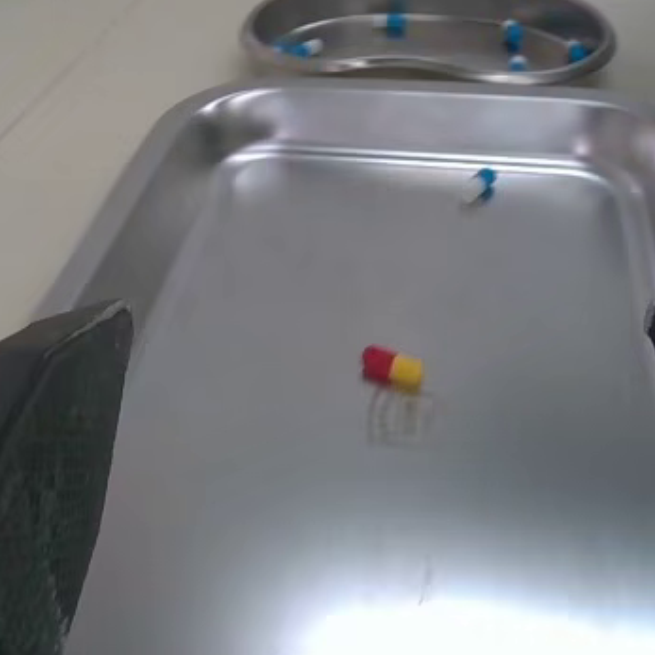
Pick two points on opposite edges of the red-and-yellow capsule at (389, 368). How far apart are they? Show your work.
Physical size ~ 1.9 cm
Endpoints: (362, 359), (421, 379)
Size in the image = sqrt((421 - 362)**2 + (379 - 359)**2) = 62 px
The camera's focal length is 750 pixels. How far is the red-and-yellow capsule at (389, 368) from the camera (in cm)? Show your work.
Distance from the camera = focal length * physical size / size in the image = 750 * 1.9 / 62 = 23.0 cm
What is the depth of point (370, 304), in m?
0.253
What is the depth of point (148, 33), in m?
0.434
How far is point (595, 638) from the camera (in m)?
0.167
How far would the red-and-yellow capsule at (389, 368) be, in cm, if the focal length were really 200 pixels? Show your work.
Distance from the camera = focal length * physical size / size in the image = 200 * 1.9 / 62 = 6.1 cm
